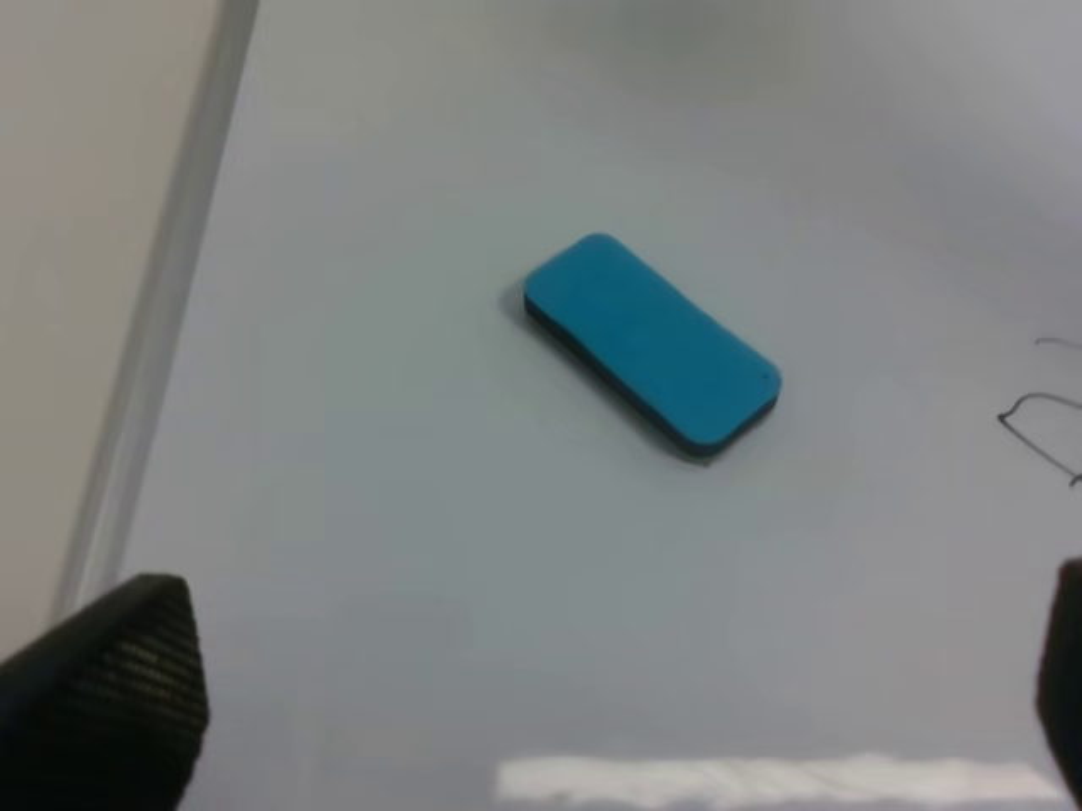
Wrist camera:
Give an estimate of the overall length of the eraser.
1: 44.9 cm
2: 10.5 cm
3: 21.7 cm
2
